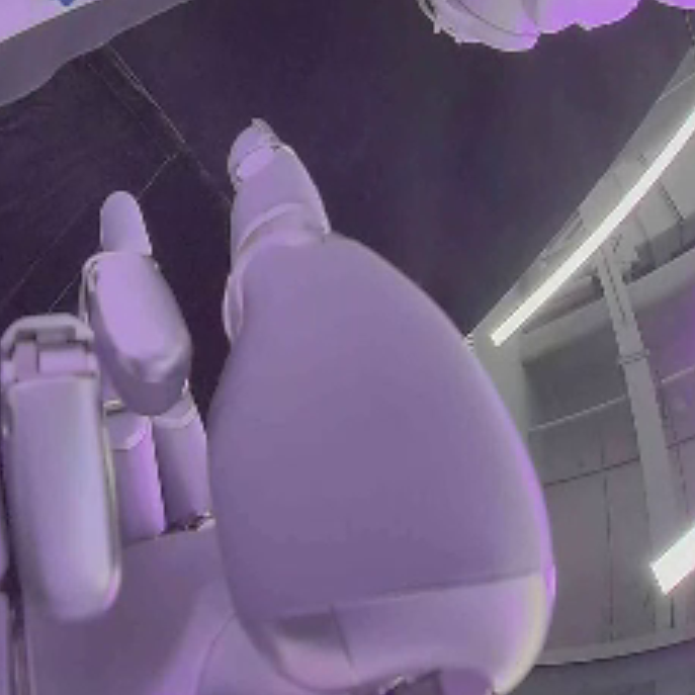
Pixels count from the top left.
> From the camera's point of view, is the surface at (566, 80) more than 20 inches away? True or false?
True
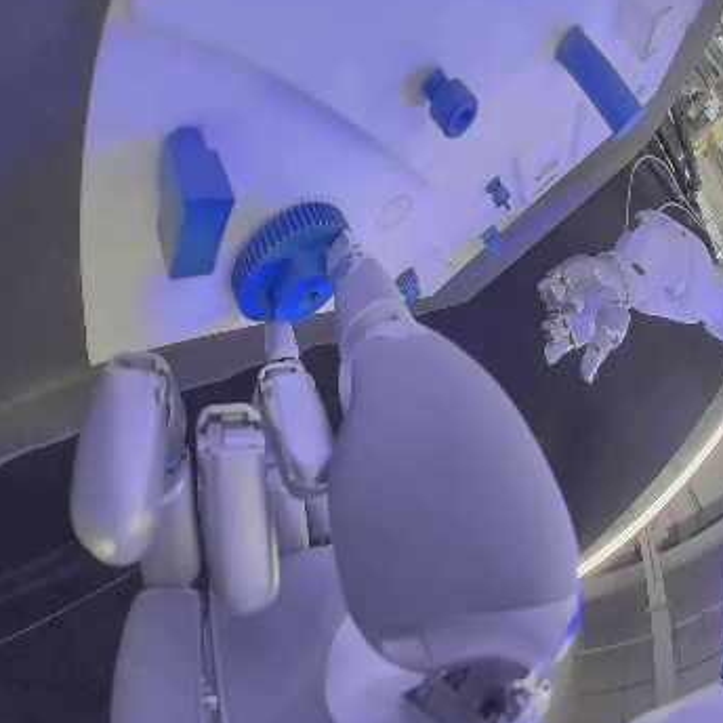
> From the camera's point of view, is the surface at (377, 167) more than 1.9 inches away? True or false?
True
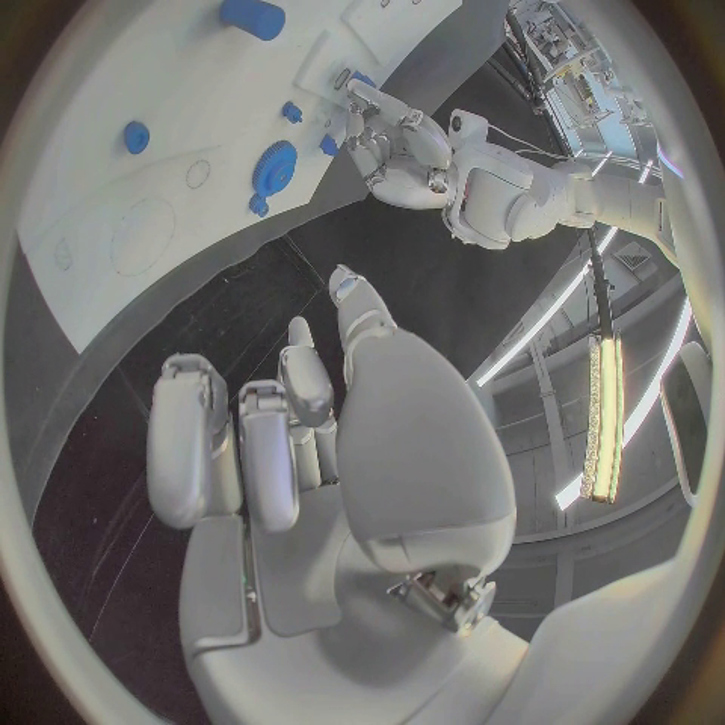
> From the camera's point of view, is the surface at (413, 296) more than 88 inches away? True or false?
False
